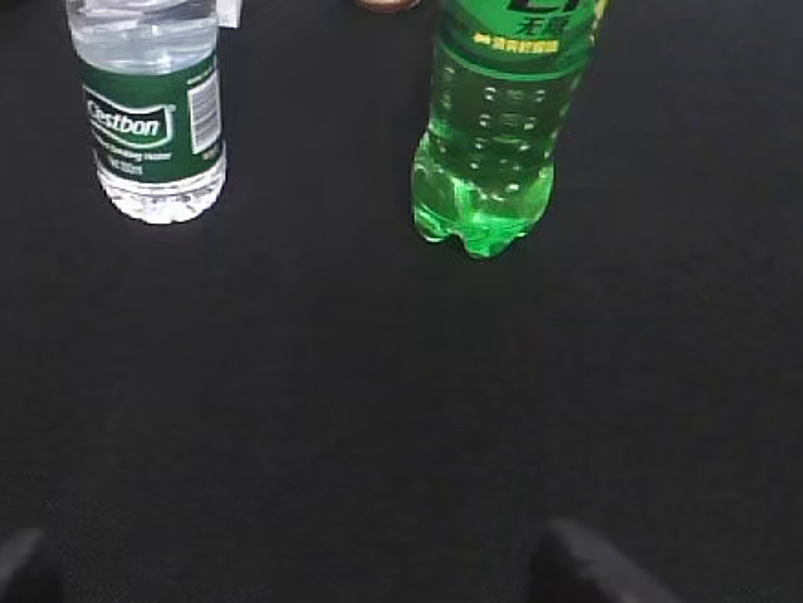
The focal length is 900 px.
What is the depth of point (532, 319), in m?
0.317
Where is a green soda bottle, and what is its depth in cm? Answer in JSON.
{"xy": [505, 131], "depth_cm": 27.8}
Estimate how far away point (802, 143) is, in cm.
38.8
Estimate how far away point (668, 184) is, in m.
0.368
